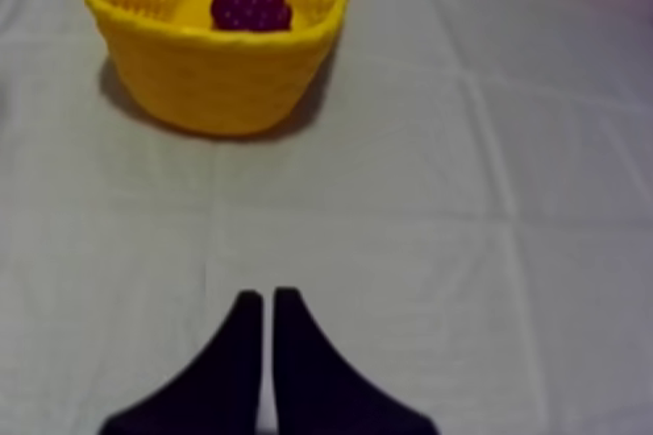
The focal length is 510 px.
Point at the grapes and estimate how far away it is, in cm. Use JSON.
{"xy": [252, 3], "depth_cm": 41.0}
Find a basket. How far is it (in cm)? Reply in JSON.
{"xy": [213, 78], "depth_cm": 31.3}
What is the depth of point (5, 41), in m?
0.42
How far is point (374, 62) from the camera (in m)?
0.44
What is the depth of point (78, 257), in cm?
31.2
